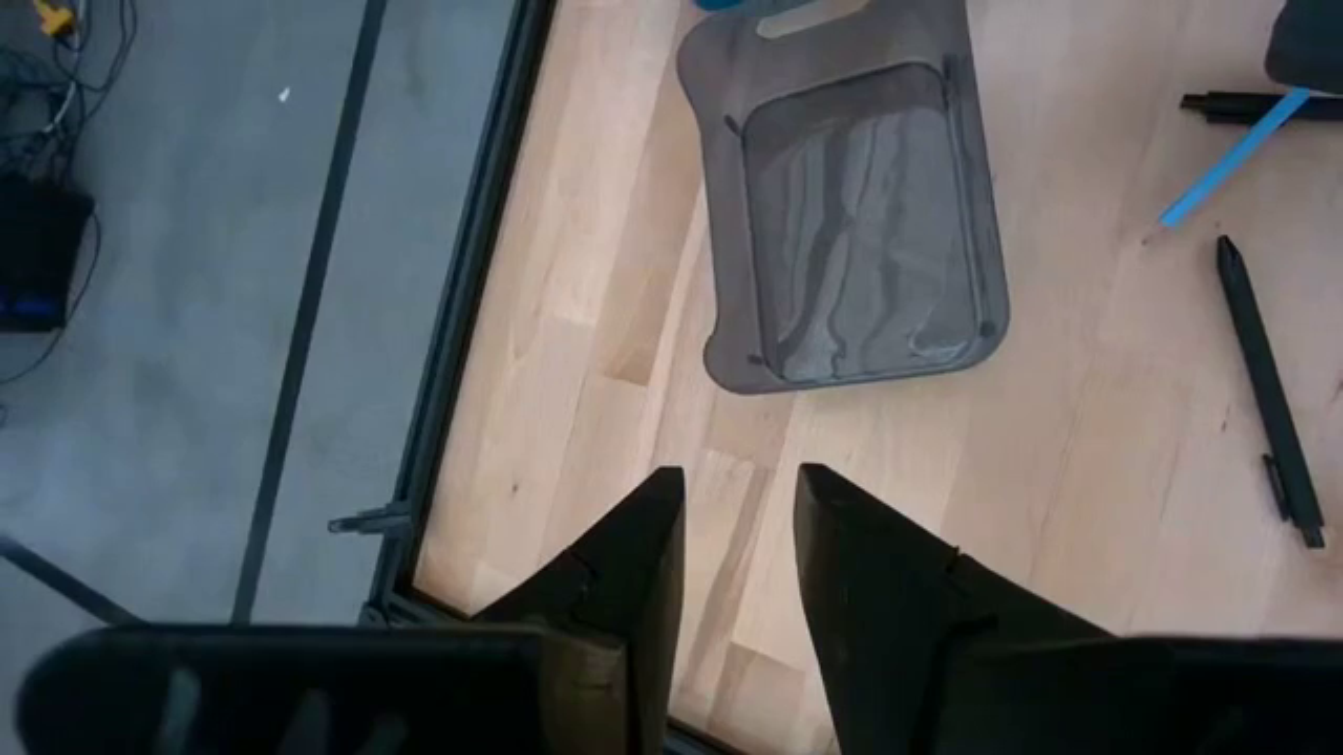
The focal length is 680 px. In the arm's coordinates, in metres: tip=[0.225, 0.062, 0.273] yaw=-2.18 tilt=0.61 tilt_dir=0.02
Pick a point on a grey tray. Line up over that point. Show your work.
Grey tray: pixel (861, 210)
Going straight down, the gripper lands at: (898, 483)
Gap right in the picture ~ -0.012 m
Gap up in the picture ~ 0.156 m
Picture right, in the arm's axes = (cos(yaw), sin(yaw)) = (cos(-2.18), sin(-2.18)) = (-0.572, -0.820)
Picture up, in the arm's axes = (-sin(yaw), cos(yaw)) = (0.820, -0.572)
Move = gap right * picture right + gap up * picture up = -0.012 * (-0.572, -0.820) + 0.156 * (0.820, -0.572) = (0.135, -0.079) m
Target = tip + move = (0.225, 0.062) + (0.135, -0.079) = (0.360, -0.017) m
Length of the move = sqrt(0.135**2 + (-0.079)**2) = 0.156 m
Lined up before the move (within 0.02 m)? 0.156 >= 0.02, so no
